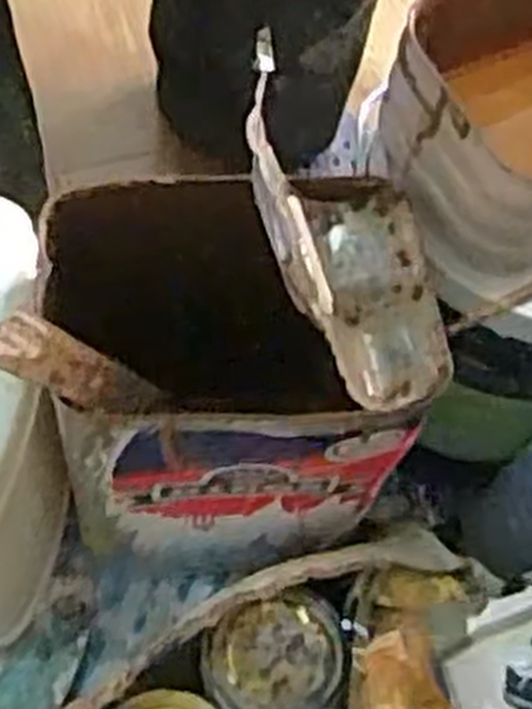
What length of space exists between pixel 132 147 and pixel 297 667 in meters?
0.57

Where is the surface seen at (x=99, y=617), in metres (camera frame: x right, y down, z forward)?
(-0.090, 0.142, 0.591)

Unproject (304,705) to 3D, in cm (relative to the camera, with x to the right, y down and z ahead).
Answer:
(1.7, 16.2, 50.9)

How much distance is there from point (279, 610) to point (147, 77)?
23.09 inches

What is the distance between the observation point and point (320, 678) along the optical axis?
51.5 centimetres

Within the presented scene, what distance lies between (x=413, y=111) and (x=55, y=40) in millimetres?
612

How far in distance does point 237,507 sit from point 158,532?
0.157 ft

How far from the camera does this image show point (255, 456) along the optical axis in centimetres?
44.2

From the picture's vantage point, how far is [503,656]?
17.83 inches

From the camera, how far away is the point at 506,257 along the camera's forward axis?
45.2cm

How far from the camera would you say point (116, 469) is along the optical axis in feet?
1.45

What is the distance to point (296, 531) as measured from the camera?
0.55 m

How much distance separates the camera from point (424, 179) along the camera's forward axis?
1.507 ft

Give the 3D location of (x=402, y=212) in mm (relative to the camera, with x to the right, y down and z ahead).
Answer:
(57, -60, 458)

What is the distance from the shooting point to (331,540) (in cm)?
57.2

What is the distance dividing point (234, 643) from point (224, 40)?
0.44 m

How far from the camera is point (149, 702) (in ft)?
1.65
